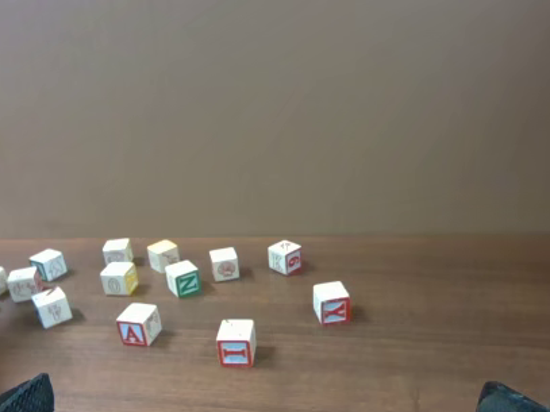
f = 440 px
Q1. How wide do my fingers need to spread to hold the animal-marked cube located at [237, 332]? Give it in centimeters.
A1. 3.4 cm.

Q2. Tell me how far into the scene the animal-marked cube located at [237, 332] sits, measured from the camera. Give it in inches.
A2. 15.0 in.

